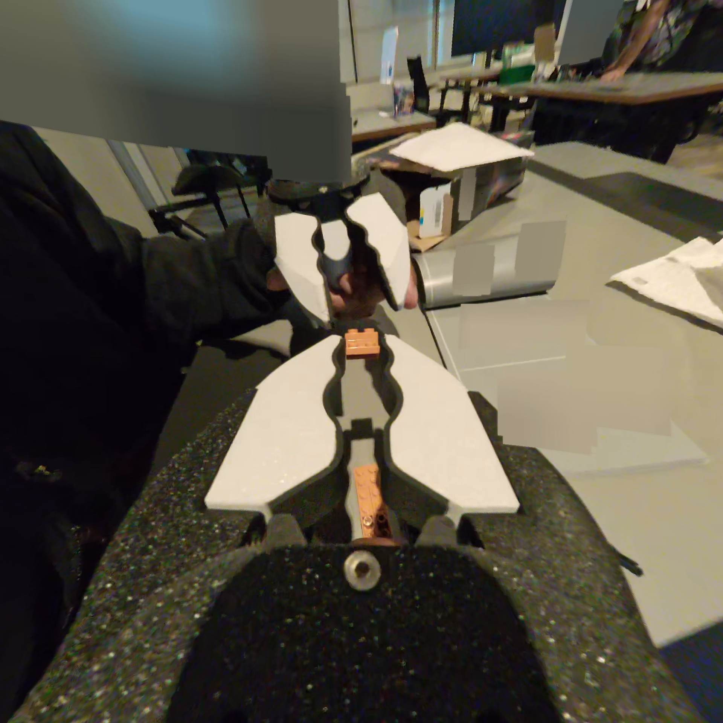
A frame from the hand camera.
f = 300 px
Query: What's the distance to the spot at pixel 204,309 from the camera position? A rough figure will do. Don't use digits.
Result: twelve inches
Query: What is the Euclidean distance between the spot at pixel 690,337 and the spot at pixel 204,309? A rough figure will do. Don't use digits.
Result: seventeen inches
Query: Please report the distance between the lens and the spot at pixel 159,377. A rough figure will do. Don't use digits.
Result: eleven inches
Query: Range to the spot at pixel 713,527? A rough figure will do. Don't use digits.
Result: six inches
Query: Please report the distance between the lens and the spot at pixel 86,260. A rough figure will do. Don't use digits.
Result: ten inches
